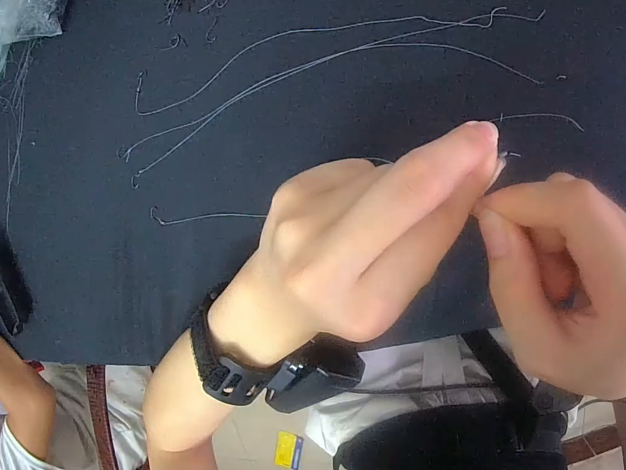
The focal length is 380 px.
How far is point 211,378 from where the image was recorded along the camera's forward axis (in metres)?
0.179

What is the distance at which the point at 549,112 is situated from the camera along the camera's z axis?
186 millimetres

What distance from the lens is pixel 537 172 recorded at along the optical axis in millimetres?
193

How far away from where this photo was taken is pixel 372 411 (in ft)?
1.334

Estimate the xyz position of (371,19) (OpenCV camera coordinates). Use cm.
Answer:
(2.9, -13.3, 20.3)

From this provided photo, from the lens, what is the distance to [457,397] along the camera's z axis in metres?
0.367

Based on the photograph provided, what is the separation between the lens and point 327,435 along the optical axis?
1.426ft

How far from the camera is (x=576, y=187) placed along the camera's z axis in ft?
0.269

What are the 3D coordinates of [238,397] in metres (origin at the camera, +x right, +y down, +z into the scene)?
(-0.044, 0.086, 0.188)

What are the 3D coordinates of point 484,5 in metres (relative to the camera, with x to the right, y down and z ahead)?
(0.099, -0.147, 0.186)

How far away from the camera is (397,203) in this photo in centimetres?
9.4

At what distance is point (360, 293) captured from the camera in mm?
102
